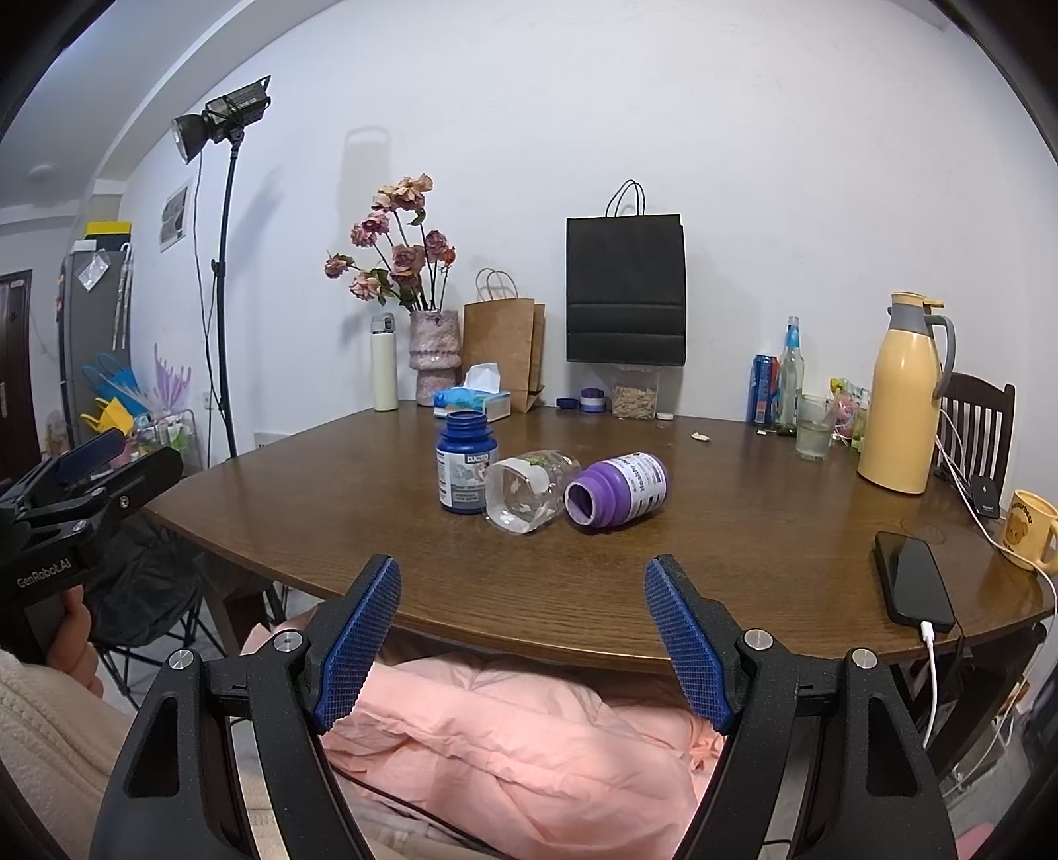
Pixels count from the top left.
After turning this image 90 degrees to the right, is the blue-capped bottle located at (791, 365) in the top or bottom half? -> Bottom.
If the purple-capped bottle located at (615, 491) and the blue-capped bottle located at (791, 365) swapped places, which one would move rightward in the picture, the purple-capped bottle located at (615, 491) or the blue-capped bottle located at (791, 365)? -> The purple-capped bottle.
